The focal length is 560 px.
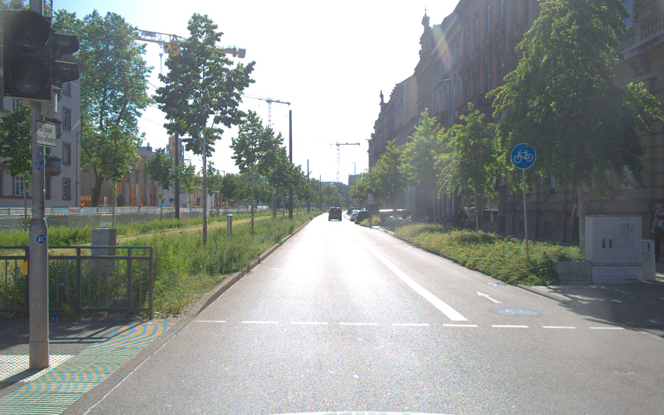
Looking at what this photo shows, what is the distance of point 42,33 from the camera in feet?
16.0

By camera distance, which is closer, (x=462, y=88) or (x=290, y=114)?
(x=462, y=88)

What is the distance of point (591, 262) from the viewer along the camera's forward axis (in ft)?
41.3

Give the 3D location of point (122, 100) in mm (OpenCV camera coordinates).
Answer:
(-22140, -10733, 59169)

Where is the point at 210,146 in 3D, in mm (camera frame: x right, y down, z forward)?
(-3284, -1572, 15162)

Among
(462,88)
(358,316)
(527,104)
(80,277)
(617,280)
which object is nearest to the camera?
(358,316)

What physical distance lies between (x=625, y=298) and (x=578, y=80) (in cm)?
601

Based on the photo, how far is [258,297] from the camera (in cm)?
988

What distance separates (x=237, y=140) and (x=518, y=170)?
1384 centimetres

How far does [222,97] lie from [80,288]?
8.25 meters

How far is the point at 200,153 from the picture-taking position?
49.8 ft

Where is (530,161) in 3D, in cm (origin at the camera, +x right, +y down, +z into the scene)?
(480, -106, 1346)

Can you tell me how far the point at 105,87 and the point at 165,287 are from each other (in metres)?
54.9

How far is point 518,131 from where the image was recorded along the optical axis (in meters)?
13.9

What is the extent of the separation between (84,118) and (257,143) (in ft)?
153

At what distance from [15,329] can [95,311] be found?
0.96m

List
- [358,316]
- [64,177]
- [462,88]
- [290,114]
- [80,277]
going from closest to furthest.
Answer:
[358,316], [80,277], [462,88], [290,114], [64,177]

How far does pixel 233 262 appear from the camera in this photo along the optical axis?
42.9ft

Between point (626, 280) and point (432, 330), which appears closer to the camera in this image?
point (432, 330)

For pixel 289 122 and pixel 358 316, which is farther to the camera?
pixel 289 122

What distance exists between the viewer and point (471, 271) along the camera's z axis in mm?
15314

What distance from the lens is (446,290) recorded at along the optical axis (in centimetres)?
1136

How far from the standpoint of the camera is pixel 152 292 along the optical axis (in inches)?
338
